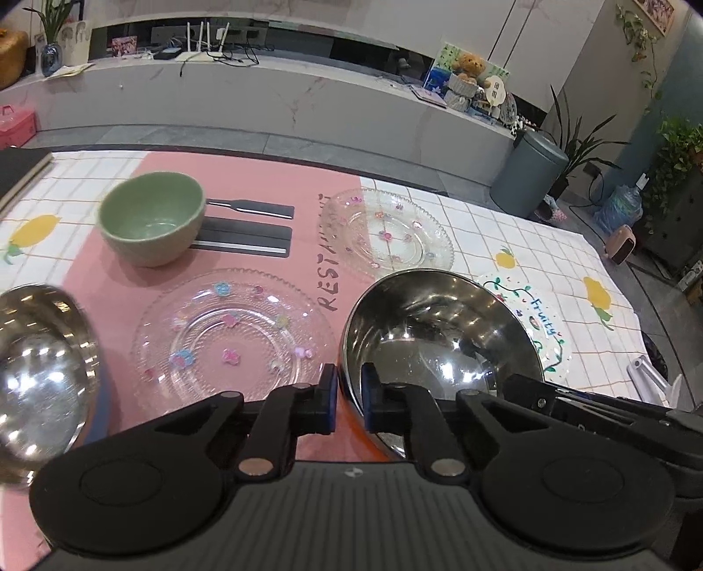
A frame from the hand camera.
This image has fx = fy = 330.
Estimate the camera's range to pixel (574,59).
approximately 1119 millimetres
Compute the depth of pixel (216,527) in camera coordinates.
approximately 41 millimetres
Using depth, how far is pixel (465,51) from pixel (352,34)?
approximately 542 millimetres
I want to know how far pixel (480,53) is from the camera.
approximately 1202 millimetres
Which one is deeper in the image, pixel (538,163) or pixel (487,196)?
pixel (487,196)
